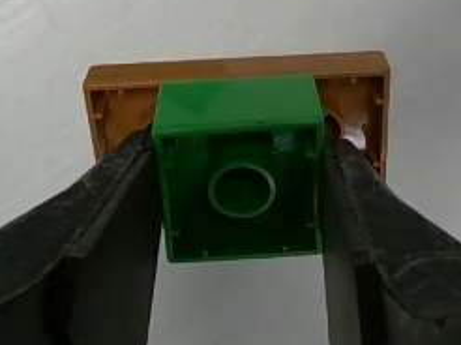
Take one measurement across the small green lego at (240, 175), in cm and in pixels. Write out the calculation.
Physical size ≈ 3.6 cm
Opposite edges: (235, 79), (245, 256)
Size in pixels = √((245 − 235)² + (256 − 79)²) = 177 px
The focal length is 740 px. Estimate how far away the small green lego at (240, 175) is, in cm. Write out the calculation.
Distance from the camera = focal length × physical size ÷ size in pixels = 740 × 3.6 ÷ 177 = 15.1 cm
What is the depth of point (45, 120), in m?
0.28
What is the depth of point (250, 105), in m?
0.14
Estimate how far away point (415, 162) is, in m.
0.32
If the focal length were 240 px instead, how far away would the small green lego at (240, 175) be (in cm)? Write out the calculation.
Distance from the camera = focal length × physical size ÷ size in pixels = 240 × 3.6 ÷ 177 = 4.9 cm
